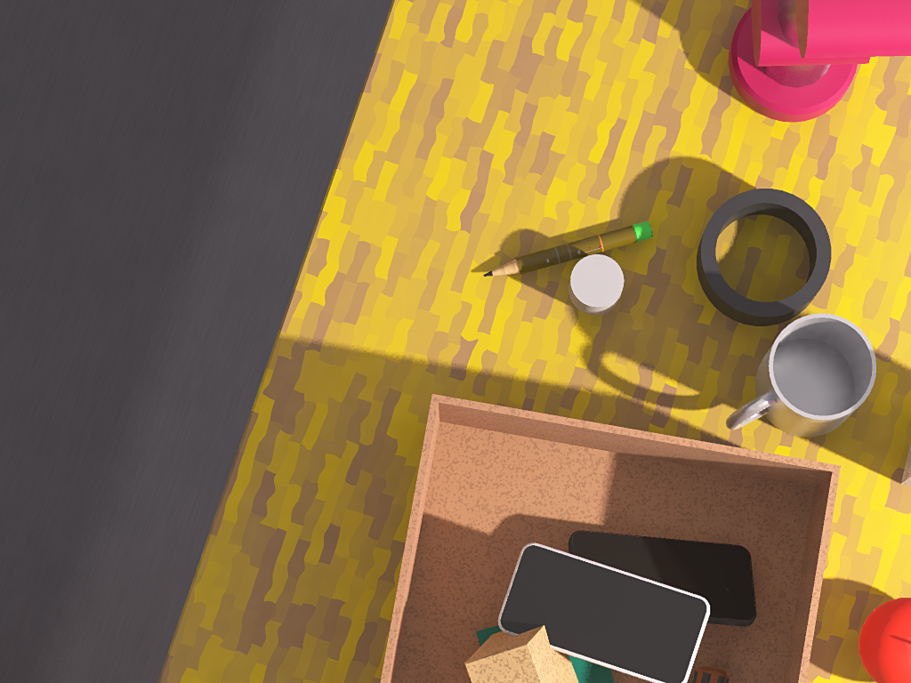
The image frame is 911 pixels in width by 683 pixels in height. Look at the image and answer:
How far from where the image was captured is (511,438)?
243.0 cm

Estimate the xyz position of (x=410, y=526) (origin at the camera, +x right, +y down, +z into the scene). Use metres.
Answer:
(-0.032, 0.133, 2.303)

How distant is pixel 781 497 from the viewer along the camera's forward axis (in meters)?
2.423

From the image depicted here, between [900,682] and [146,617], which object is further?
[146,617]

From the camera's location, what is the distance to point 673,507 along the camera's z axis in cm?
242.2

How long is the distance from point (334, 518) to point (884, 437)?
0.423m

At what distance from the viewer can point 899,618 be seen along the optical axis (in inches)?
92.59

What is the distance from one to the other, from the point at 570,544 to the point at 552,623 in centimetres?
6.9

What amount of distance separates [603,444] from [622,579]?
109 mm

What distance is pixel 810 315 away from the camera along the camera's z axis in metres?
2.334

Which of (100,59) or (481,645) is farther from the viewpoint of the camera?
(100,59)

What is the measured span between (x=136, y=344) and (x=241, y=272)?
12.8 cm

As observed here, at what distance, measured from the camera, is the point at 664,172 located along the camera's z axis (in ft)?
8.078

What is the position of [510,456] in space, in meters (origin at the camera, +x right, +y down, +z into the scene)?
(0.042, 0.088, 2.428)

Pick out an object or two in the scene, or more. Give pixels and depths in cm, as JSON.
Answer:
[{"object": "marker", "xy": [576, 250], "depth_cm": 244.0}]

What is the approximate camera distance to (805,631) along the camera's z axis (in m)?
2.298

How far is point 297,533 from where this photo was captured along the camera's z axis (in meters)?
2.423

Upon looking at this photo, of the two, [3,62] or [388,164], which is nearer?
[388,164]
